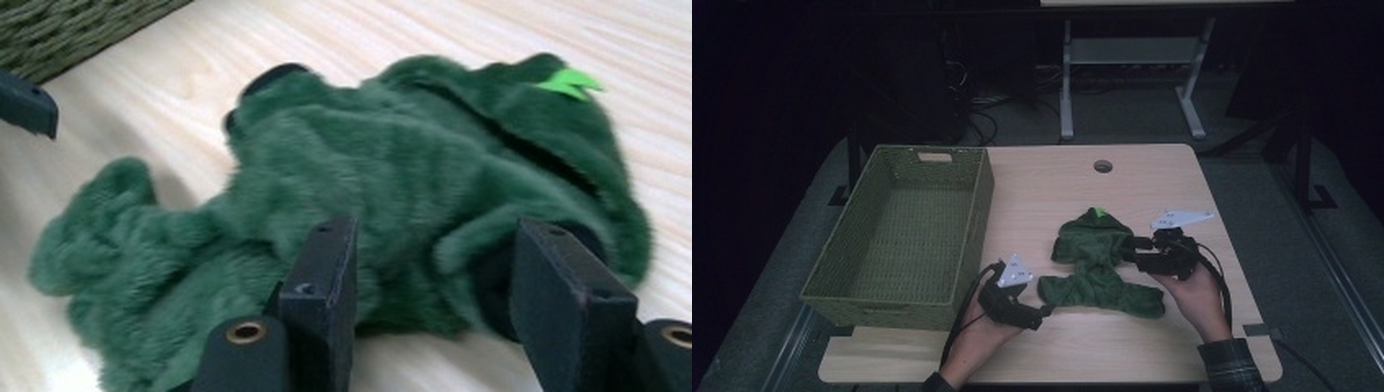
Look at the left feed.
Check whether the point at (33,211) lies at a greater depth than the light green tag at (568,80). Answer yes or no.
Yes.

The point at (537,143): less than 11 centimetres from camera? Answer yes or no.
No.

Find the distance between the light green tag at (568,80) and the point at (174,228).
170 millimetres.

